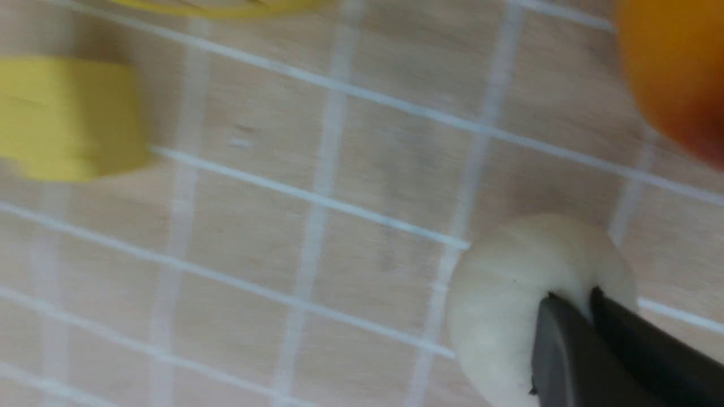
Query: which of the spot at pixel (95, 113) and the spot at pixel (176, 217) does the camera see from farther away
Result: The more distant is the spot at pixel (176, 217).
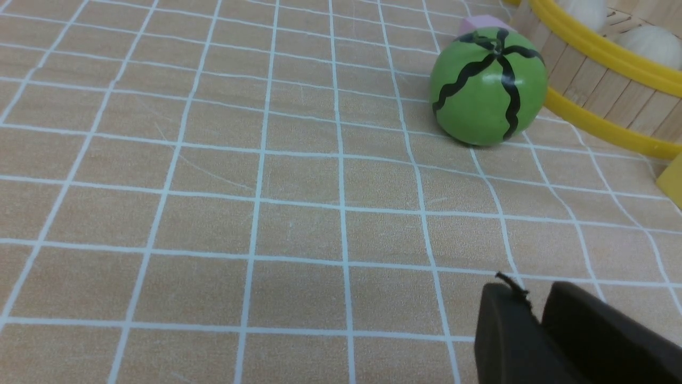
Query: which of the spot at pixel (656, 48) and the spot at pixel (330, 142) does the camera see from farther away
Result: The more distant is the spot at pixel (656, 48).
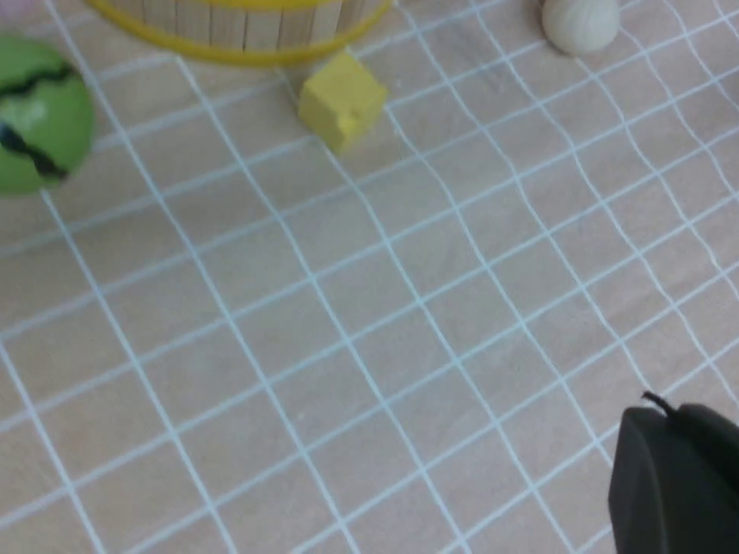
Query: which of the spot at pixel (202, 202) and the spot at pixel (66, 448) does the camera see from farther away
Result: The more distant is the spot at pixel (202, 202).
